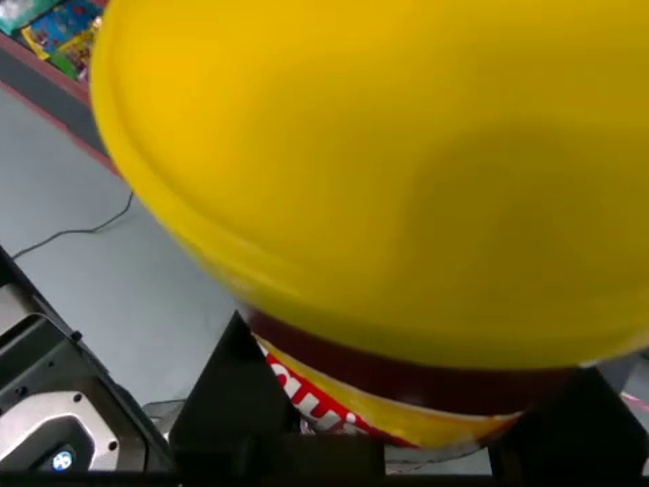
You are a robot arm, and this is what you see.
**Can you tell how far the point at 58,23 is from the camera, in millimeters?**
1102mm

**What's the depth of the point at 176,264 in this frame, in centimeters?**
137.2cm

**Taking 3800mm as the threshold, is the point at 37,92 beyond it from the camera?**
No

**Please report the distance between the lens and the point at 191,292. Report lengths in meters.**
1.321m

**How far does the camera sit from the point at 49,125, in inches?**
65.2in

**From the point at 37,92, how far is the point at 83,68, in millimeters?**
707mm

